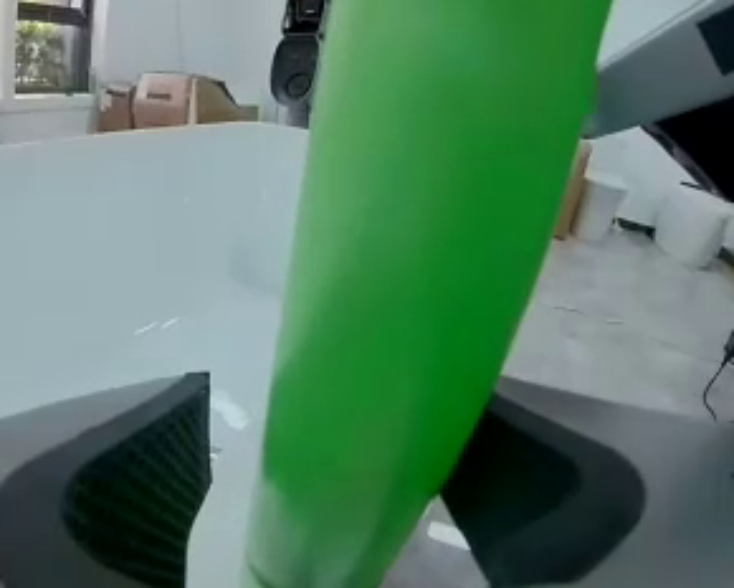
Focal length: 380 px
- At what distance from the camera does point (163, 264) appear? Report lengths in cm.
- 84.5 centimetres
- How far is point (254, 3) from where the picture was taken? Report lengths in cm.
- 292.7 centimetres
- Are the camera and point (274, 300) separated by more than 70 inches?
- no
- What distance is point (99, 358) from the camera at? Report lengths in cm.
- 72.6 centimetres
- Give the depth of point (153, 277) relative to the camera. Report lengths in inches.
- 32.5 inches
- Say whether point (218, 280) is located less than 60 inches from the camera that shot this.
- yes
